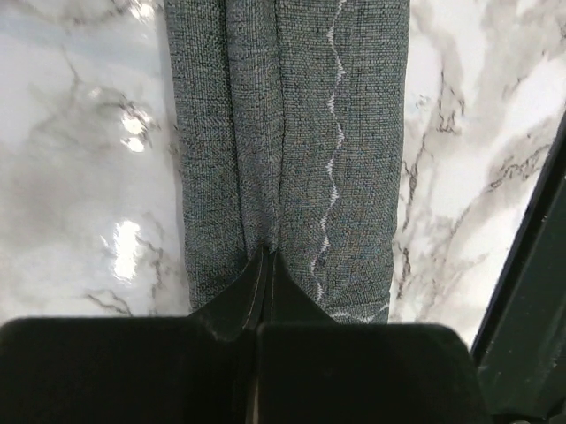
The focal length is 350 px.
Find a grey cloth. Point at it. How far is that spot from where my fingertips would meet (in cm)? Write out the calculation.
Where the fingertips would meet: at (270, 259), depth ≈ 14.9 cm
Grey cloth: at (287, 86), depth ≈ 12.9 cm
Ahead = object depth − fingertip depth = 12.9 − 14.9 = -2.0 cm
Right of the fingertips ≈ 0.7 cm
Down from the fingertips ≈ -6.7 cm
Total distance = √(ahead² + right² + down²) = √((-2.0)² + 0.7² + (-6.7)²) = 7.0 cm
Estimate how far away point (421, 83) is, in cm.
15.2
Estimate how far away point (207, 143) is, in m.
0.128
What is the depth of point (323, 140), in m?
0.138
